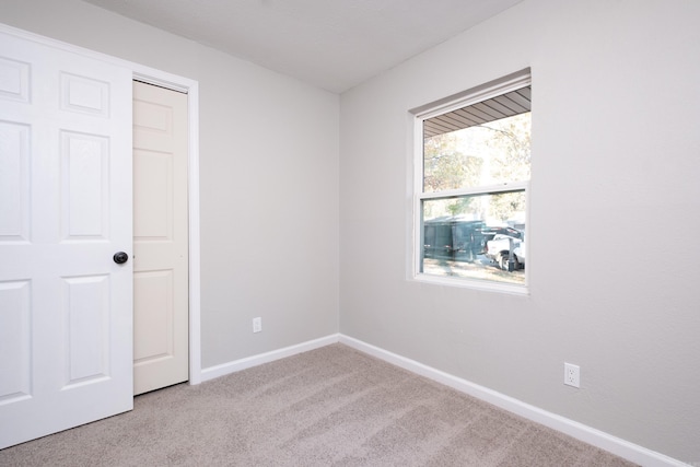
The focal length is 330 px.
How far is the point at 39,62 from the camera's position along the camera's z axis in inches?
71.3

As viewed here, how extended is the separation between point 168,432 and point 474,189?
2474 mm

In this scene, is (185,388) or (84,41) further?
(185,388)

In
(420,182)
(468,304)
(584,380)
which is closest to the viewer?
(584,380)

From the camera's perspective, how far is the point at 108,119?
6.61 feet

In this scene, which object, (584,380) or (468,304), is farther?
(468,304)

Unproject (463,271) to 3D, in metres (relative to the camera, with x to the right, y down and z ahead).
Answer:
(0.87, 0.29, 2.50)

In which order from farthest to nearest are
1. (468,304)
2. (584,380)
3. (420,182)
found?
(420,182), (468,304), (584,380)

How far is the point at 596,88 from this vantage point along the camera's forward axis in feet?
5.77

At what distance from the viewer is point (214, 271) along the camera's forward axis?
8.46 feet

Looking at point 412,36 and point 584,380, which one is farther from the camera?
point 412,36

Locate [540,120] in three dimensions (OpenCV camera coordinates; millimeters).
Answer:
(1154, -681, 1970)

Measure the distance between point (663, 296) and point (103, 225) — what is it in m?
3.08

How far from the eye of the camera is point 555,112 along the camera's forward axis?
1.91 m

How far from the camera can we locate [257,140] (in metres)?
2.82

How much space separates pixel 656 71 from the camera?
158cm

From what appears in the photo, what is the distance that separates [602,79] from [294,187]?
91.7 inches

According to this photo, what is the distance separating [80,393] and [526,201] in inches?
117

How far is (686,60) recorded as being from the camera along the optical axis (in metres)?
1.51

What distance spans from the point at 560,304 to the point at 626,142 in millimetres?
923

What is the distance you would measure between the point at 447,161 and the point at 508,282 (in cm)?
104

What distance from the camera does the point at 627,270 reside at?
5.47 feet

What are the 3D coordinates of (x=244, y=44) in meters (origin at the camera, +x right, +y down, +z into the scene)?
(-0.81, -1.45, 2.49)
